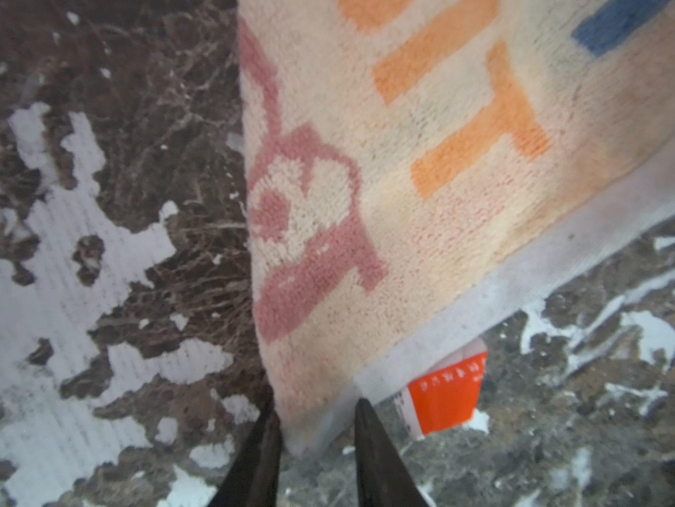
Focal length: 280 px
Depth comparison of the surface at [428, 442] and the surface at [197, 74]: the farther is the surface at [428, 442].
Seen from the camera, the orange tag at [444, 394] lies at a depth of 10 cm.
The camera is separated from the surface at [131, 173] by 8 cm.
The estimated depth of the surface at [309, 80] from the camera is 8 cm.
In this image, the depth of the surface at [443, 294] is roughly 9 cm.
The z-distance from the camera to the surface at [420, 17] is 8 cm.
Relative to the camera, the surface at [250, 181] sits at a depth of 8 cm.
The surface at [428, 442] and the surface at [309, 80] sit about 12 cm from each other.
